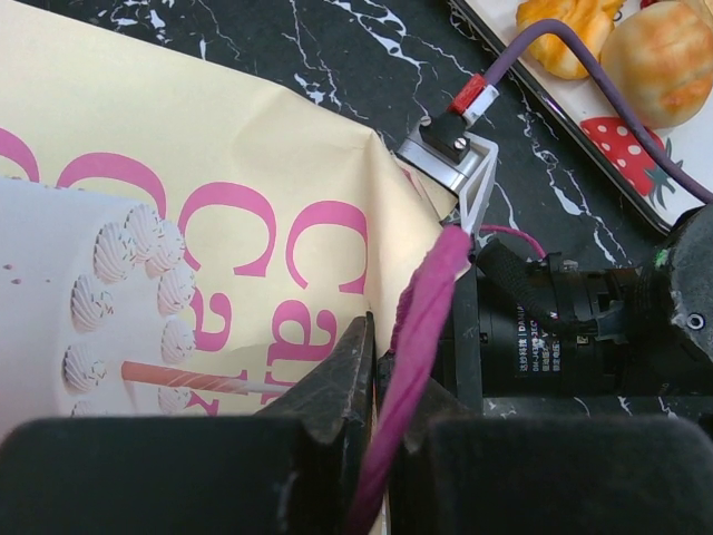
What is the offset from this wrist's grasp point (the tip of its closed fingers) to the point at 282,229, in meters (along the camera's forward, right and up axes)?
(0.100, -0.044, 0.040)

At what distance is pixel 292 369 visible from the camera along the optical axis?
0.228 metres

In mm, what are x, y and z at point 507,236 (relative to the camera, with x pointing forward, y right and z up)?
(333, 106, 21)

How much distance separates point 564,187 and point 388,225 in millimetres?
201

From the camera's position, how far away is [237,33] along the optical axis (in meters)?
0.341

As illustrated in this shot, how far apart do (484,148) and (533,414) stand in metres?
0.190

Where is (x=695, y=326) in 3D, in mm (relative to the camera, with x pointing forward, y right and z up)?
(119, 88, -15)

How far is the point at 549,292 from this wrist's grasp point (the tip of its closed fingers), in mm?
86

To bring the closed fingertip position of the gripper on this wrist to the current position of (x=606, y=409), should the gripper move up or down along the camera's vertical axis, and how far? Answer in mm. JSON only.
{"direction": "down", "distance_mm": 77}

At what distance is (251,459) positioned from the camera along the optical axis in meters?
0.033

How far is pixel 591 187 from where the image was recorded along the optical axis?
34.0 cm

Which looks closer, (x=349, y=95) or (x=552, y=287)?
(x=552, y=287)

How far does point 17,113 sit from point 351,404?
0.246m

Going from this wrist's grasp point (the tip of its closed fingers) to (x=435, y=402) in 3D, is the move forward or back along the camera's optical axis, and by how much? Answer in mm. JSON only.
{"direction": "back", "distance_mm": 66}

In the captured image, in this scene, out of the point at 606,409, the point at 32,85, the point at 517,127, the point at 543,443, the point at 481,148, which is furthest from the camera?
the point at 517,127

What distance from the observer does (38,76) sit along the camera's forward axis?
0.809 ft

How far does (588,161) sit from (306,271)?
0.232m

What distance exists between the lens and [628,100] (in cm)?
31.8

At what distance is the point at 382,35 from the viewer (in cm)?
34.7

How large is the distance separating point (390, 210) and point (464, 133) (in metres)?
0.052

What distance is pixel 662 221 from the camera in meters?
0.321

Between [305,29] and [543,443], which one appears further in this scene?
[305,29]

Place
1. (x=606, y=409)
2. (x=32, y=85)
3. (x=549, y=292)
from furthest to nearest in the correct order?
1. (x=606, y=409)
2. (x=32, y=85)
3. (x=549, y=292)

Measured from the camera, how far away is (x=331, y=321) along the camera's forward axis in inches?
9.37

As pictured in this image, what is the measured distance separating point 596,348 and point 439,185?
0.330ft

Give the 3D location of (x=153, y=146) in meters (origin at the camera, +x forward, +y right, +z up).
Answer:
(0.250, -0.103, 0.062)

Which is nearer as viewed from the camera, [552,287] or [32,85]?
[552,287]
